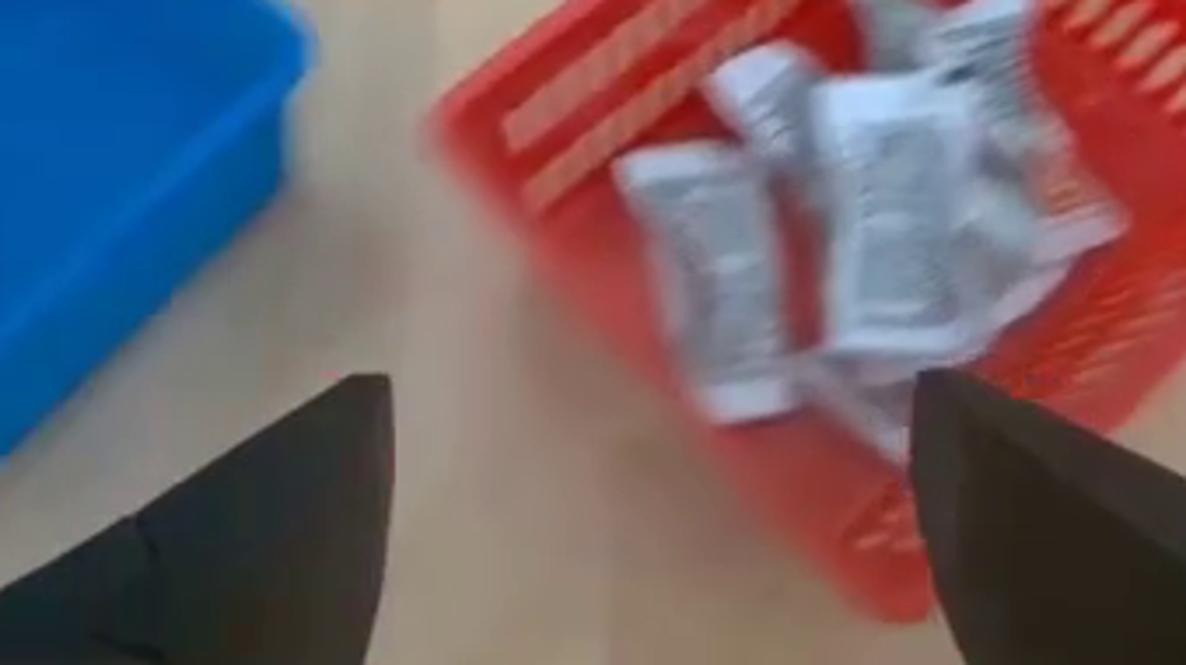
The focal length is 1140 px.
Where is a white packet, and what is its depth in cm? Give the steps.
Pixel: (690, 183)
Edges: (678, 144), (769, 413)
Size in the image = √((769 - 678)² + (413 - 144)²) = 284 px
Actual size ≈ 5.9 cm
Distance from the camera = focal length × actual size / size in the image = 1140 × 5.9 / 284 = 23.7 cm
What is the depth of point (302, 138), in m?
0.258
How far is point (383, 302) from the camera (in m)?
0.242
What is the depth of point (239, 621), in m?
0.066
